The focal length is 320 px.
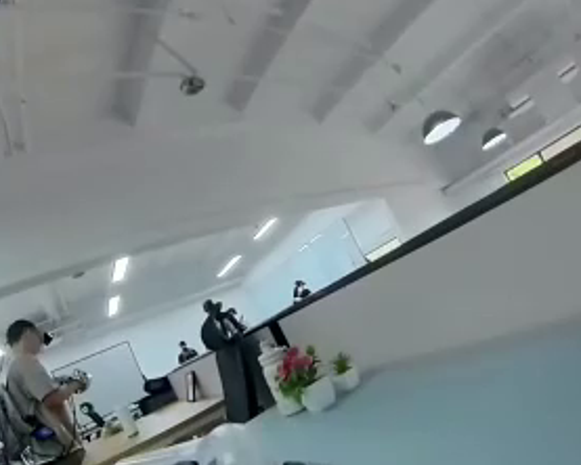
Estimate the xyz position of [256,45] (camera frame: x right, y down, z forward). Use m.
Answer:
(-0.315, -2.072, 3.343)

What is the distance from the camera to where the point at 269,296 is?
5524 millimetres

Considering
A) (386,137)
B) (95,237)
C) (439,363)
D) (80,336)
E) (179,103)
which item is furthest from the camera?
(386,137)

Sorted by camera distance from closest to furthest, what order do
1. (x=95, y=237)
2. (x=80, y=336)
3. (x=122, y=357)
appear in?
(x=95, y=237)
(x=122, y=357)
(x=80, y=336)

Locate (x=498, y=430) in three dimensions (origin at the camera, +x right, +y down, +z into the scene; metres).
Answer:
(0.249, 0.212, 0.290)

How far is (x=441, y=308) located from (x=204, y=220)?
8.788 ft

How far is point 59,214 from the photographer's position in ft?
7.420

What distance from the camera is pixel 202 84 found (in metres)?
2.340

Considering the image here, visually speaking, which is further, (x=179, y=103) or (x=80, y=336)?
(x=80, y=336)

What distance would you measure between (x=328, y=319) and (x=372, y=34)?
13.976 feet

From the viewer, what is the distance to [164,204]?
2.864 meters

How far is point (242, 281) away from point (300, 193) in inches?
95.85

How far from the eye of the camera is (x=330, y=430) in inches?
19.73

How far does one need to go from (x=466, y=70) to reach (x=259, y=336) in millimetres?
5813

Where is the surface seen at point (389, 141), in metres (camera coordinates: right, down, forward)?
(1.839, -1.728, 5.959)

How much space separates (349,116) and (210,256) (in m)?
3.324

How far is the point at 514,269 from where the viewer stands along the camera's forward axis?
52.7cm

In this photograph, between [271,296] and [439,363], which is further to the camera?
[271,296]

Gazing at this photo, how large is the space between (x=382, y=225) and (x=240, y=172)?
2979 mm

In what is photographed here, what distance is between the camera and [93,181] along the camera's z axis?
255.7 cm

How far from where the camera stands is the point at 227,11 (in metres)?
2.674

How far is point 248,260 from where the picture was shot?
5691mm

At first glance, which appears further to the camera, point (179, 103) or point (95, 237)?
point (179, 103)
